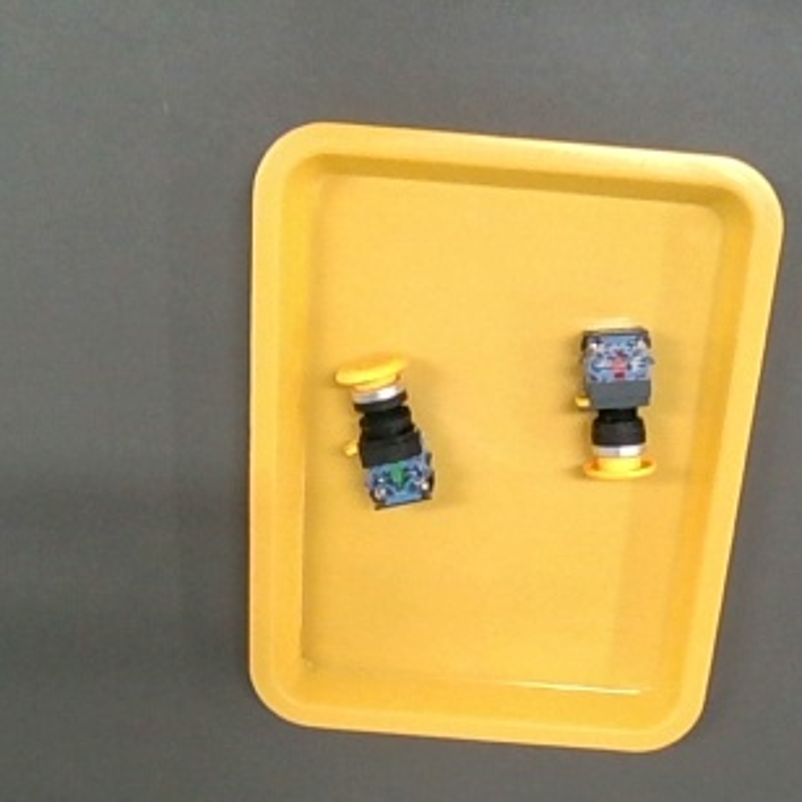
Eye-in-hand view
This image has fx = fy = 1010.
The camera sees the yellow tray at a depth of 59.6 centimetres.
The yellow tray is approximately 26.0 centimetres in width.
